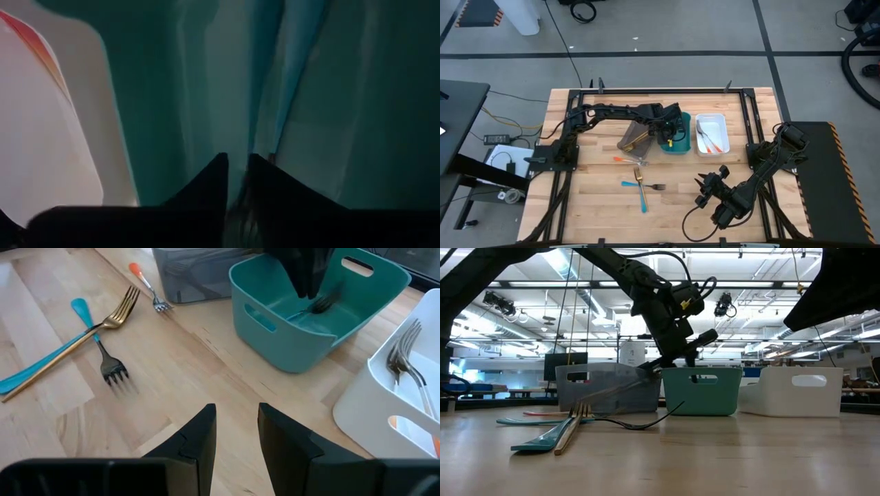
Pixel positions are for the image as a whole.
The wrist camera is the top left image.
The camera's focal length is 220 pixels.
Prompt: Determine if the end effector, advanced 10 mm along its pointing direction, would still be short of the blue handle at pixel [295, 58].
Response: Yes.

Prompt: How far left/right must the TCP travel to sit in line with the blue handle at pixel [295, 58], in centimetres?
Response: My estimate is 2.8 cm right.

